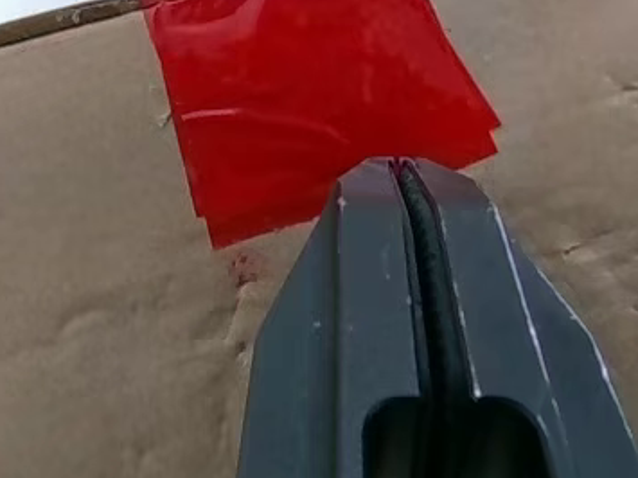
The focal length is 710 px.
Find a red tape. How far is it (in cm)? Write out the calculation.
Pixel: (306, 67)
Opposite edges: (175, 124), (446, 37)
Apparent span = √((446 - 175)² + (124 - 37)²) = 285 px
Real span ≈ 4.7 cm
Distance from the camera = focal length × real span / apparent span = 710 × 4.7 / 285 = 11.7 cm
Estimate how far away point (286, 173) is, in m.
0.108
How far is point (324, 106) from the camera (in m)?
0.114
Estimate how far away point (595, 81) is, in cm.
11.5
